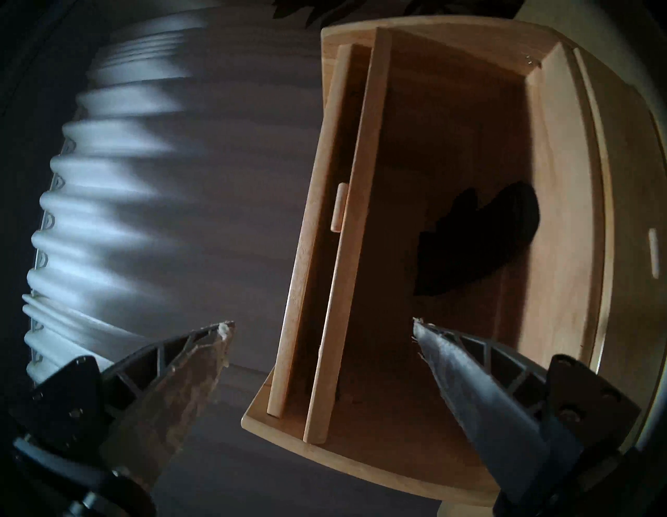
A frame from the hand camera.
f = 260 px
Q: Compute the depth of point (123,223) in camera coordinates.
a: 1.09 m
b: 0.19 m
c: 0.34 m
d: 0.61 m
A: a
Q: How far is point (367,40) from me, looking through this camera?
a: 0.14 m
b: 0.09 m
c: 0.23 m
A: c
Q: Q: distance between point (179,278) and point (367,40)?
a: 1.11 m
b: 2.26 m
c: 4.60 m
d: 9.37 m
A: a
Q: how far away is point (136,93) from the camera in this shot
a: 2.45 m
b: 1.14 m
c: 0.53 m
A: b
